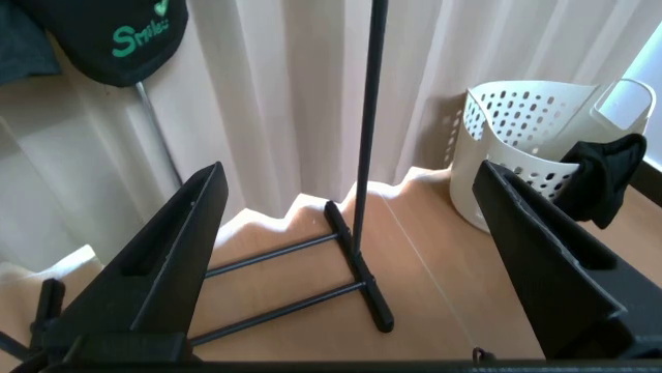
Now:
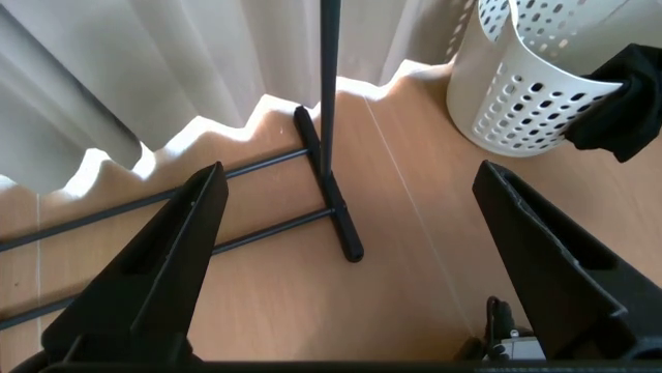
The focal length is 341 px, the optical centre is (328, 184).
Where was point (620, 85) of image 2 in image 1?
[578, 165]
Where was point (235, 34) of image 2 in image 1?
[287, 142]
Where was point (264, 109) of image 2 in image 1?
[299, 205]
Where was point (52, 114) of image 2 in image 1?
[141, 199]
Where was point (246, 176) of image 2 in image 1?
[284, 257]
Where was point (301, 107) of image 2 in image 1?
[331, 201]
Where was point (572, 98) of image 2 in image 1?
[547, 178]
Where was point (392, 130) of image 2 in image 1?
[407, 219]
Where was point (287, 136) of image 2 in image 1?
[318, 225]
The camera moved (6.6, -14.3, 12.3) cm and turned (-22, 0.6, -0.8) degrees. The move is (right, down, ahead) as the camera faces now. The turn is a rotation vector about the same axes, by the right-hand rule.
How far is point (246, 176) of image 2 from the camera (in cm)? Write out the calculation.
In image 1: (284, 257)
Lens distortion: small
With the camera's turn undone = (284, 257) rotated by (22, -0.6, 0.8) degrees = (281, 124)
Parallax in y = 124 − 176 = -52 px
Pixels from centre = 124 − 184 = -60 px
Depth = (focal length × move down − pixels from centre × move ahead) / parallax = (341 × (-14.3) − (-60) × 12.3) / (-52) = (-4876.3 − (-738)) / (-52) = -4138.3 / (-52) = 79.6 cm
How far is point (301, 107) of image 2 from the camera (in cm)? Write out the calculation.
In image 1: (331, 201)
Lens distortion: small
With the camera's turn undone = (331, 201) rotated by (22, -0.6, 0.8) degrees = (328, 66)
Parallax in y = 66 − 107 = -41 px
Pixels from centre = 66 − 184 = -118 px
Depth = (focal length × move down − pixels from centre × move ahead) / parallax = (341 × (-14.3) − (-118) × 12.3) / (-41) = (-4876.3 − (-1451.4)) / (-41) = -3424.9 / (-41) = 83.5 cm
